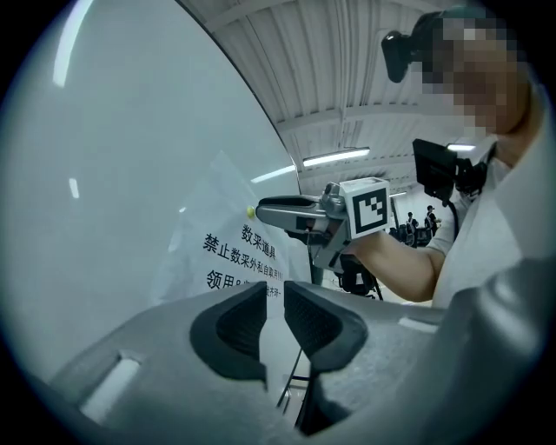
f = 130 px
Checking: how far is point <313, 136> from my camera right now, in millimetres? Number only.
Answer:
1963
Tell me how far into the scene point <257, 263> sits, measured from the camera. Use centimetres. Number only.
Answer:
21.5
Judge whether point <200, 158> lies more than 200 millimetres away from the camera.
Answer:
no
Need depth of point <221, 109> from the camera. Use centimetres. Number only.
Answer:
17.3
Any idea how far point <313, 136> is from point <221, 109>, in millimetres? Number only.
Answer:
2296
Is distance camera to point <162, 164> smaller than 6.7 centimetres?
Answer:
no
